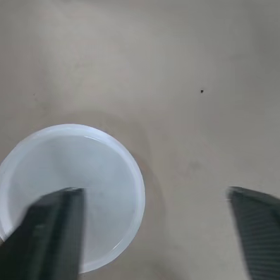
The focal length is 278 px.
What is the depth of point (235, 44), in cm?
13.4
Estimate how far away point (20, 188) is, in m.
0.120
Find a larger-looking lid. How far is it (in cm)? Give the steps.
Position in the image: (101, 170)
Edges: (1, 163), (140, 222)
Apparent size = sqrt((140 - 1)^2 + (222 - 163)^2) = 151 px
Actual size: about 6.6 cm
Distance from the camera = focal length * actual size / apparent size = 278 * 6.6 / 151 = 12.2 cm
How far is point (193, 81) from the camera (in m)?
0.133
